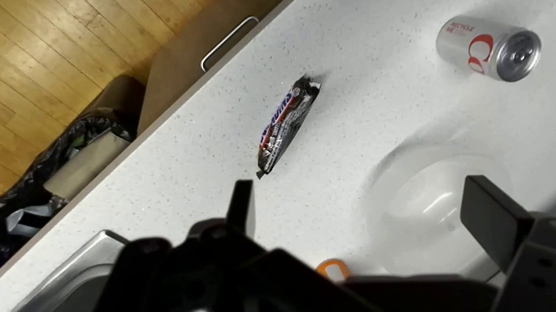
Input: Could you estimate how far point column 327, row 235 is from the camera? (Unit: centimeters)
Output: 57.6
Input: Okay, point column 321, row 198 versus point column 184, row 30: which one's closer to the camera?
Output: point column 321, row 198
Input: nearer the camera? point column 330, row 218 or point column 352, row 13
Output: point column 352, row 13
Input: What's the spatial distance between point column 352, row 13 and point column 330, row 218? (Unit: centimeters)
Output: 28.2
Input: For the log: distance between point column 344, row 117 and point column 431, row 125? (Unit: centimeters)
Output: 13.4
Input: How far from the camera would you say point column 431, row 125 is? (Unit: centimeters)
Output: 53.3
